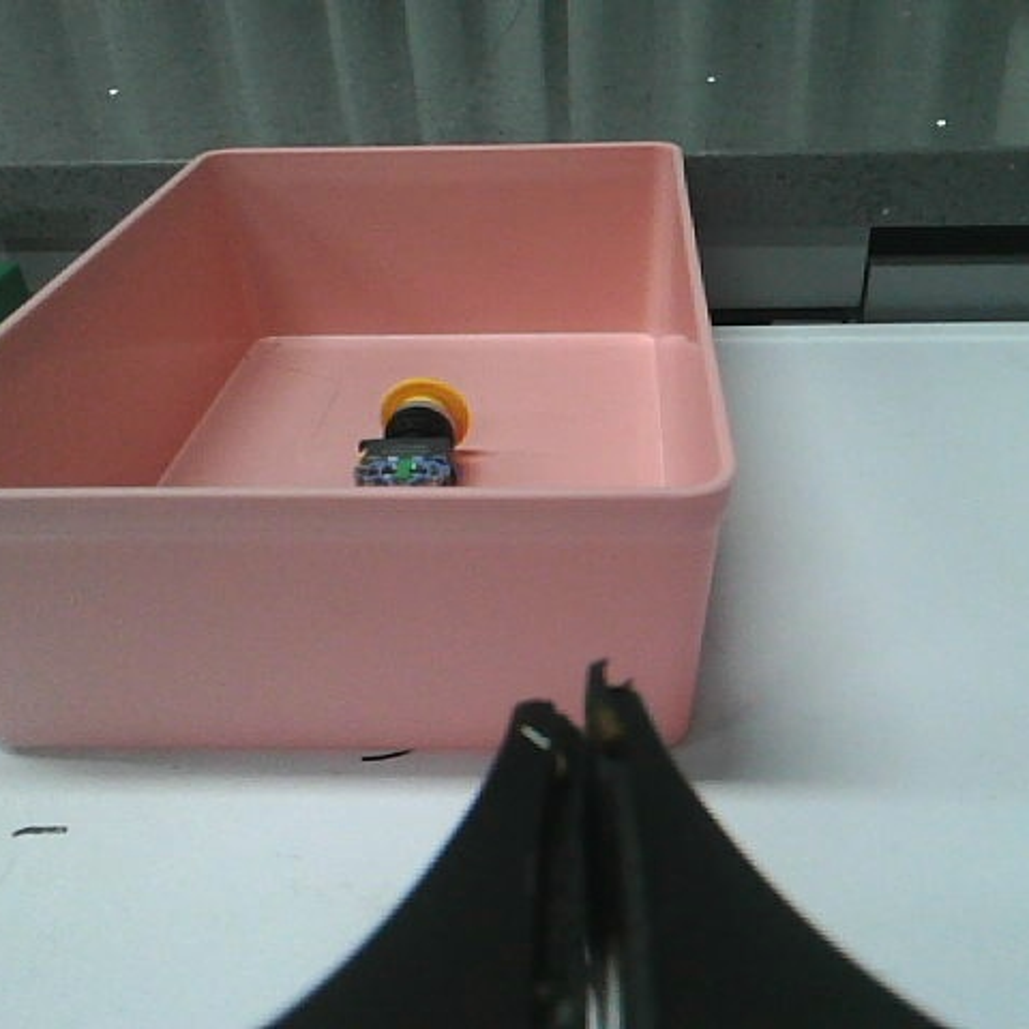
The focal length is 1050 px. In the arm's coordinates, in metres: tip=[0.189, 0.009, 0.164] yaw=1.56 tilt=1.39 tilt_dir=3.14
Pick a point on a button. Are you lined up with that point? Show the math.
Button: at (414, 440)
Spot straight below the gripper: below the image
Offset right in the image ≈ -0.071 m
Offset up in the image ≈ 0.286 m
Image right, in the arm's axes = (cos(yaw), sin(yaw)) = (cos(1.56), sin(1.56)) = (0.011, 1.000)
Image up, in the arm's axes = (-sin(yaw), cos(yaw)) = (-1.000, 0.011)
Move = offset right × image right + offset up × image up = -0.071 × (0.011, 1.000) + 0.286 × (-1.000, 0.011) = (-0.287, -0.068) m
Goal = tip + move = (0.189, 0.009) + (-0.287, -0.068) = (-0.098, -0.059) m
Distance to move = √((-0.287)² + (-0.068)²) = 0.295 m
Lined up (within 0.02 m)? 0.295 ≥ 0.02, so no
